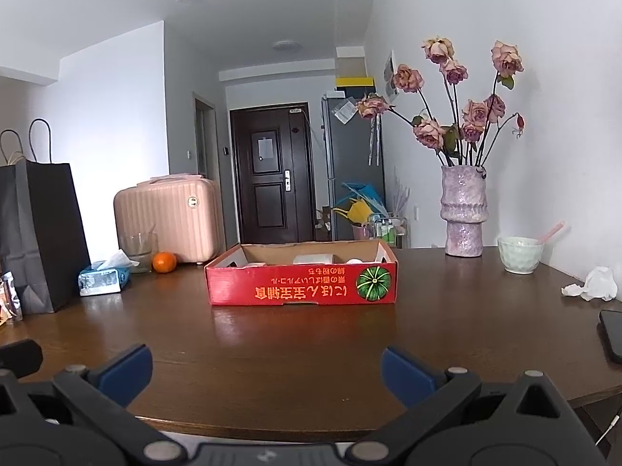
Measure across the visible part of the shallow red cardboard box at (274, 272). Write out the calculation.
Actual span ≈ 31.9 cm
Endpoints: (206, 273), (397, 272)
Apparent span = √((397 − 206)² + (273 − 272)²) = 191 px
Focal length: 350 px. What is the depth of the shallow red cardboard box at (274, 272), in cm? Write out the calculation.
Distance from the camera = focal length × actual span ÷ apparent span = 350 × 31.9 ÷ 191 = 58.5 cm
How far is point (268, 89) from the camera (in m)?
4.79
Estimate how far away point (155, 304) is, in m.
0.65
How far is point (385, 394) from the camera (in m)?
0.32
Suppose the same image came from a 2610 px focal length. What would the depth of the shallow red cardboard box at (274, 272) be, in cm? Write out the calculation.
Distance from the camera = focal length × actual span ÷ apparent span = 2610 × 31.9 ÷ 191 = 435.9 cm
